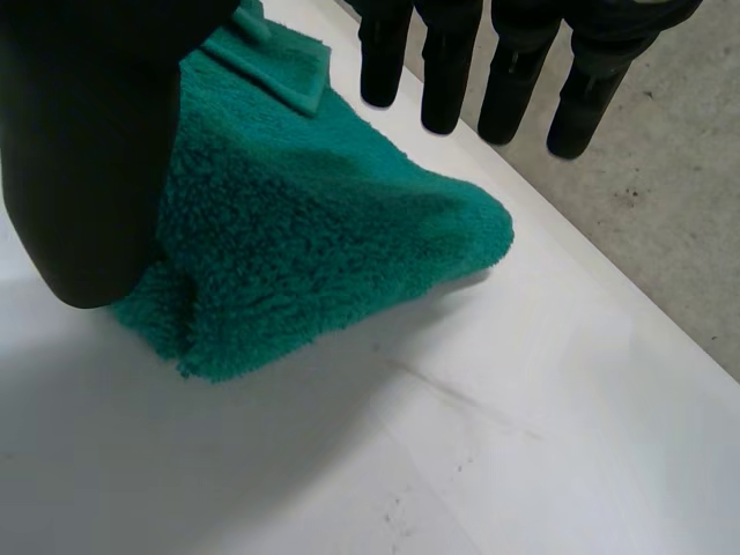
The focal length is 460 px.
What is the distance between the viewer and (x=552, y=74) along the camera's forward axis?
1.948ft

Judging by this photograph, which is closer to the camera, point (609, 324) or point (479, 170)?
point (609, 324)

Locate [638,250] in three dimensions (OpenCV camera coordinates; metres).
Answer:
(0.344, -0.030, 0.571)

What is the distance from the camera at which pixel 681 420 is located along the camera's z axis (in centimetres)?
31.0

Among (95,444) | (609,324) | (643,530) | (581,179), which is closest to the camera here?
(95,444)

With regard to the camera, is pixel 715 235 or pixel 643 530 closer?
pixel 643 530

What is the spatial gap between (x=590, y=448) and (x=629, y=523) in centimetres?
3.2

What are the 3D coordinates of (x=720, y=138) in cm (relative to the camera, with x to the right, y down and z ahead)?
(40.0, -15.3, 50.9)

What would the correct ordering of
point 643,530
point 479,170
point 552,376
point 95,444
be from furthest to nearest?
point 479,170 > point 552,376 > point 643,530 > point 95,444

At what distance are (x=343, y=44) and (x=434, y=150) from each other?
208 millimetres

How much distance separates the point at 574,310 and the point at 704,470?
0.120m

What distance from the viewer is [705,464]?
28.0cm

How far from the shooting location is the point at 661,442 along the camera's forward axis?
0.860 ft

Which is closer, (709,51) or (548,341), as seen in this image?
(548,341)

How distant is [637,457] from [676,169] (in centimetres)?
43.9

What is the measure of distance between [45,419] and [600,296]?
0.412 metres

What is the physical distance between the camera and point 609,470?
0.209m

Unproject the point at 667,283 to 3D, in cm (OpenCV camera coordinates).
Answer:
(37.3, 1.3, 55.9)

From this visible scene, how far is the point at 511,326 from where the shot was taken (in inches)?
9.79

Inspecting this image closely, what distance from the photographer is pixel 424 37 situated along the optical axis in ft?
2.229

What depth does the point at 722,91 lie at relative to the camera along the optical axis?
19.76 inches

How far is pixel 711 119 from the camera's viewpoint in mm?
510

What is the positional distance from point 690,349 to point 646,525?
0.377m
